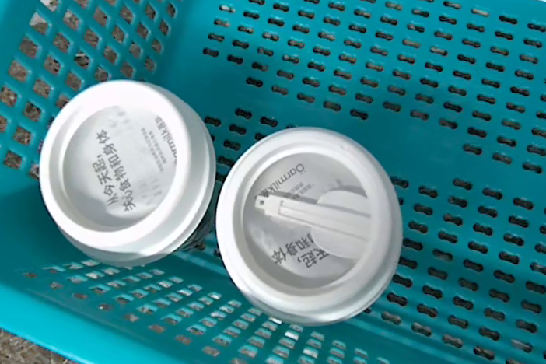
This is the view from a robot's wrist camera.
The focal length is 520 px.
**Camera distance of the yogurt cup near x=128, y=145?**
It's 22 centimeters away.

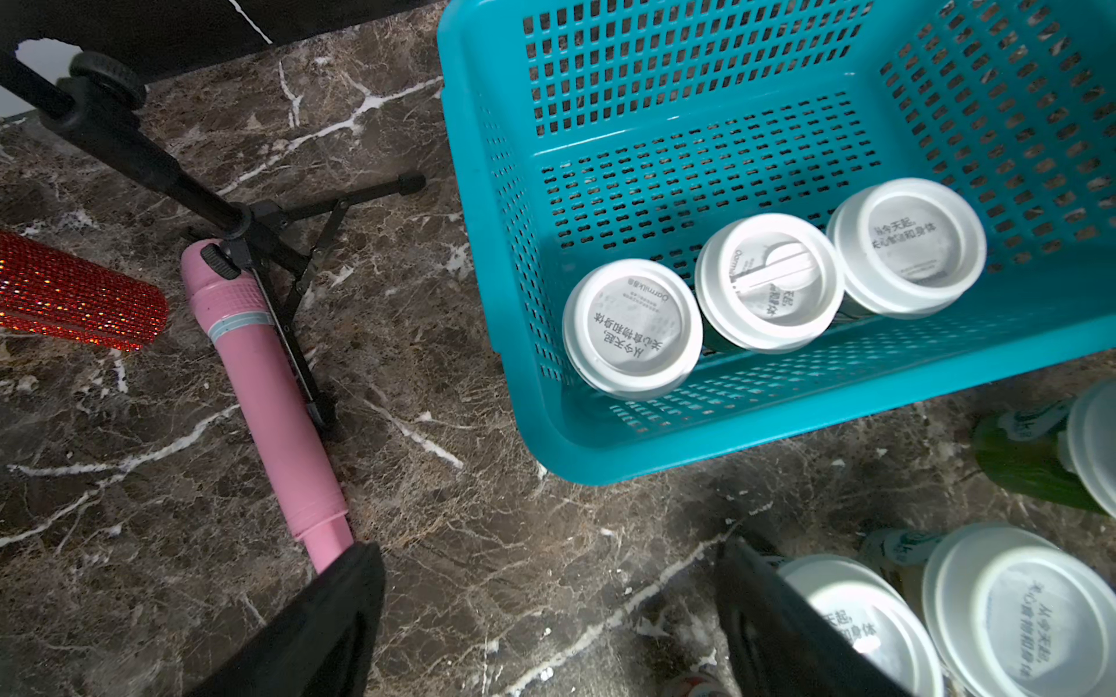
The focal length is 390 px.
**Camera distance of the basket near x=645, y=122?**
It's 31 centimeters away.

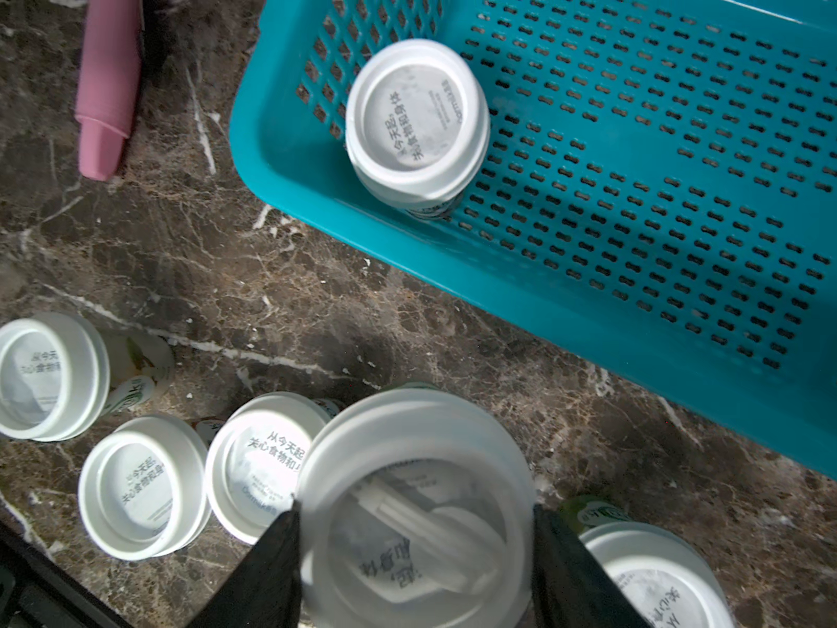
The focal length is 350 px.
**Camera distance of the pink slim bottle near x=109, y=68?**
It's 26 centimeters away.

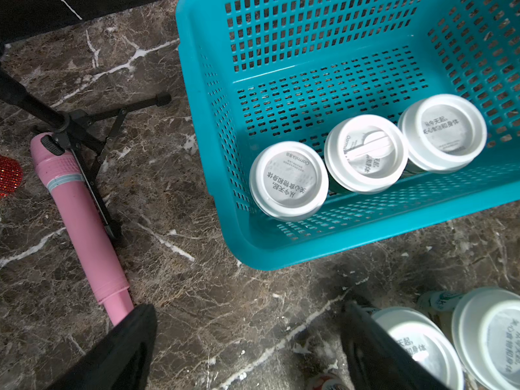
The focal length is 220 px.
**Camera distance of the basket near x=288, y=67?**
It's 31 centimeters away.

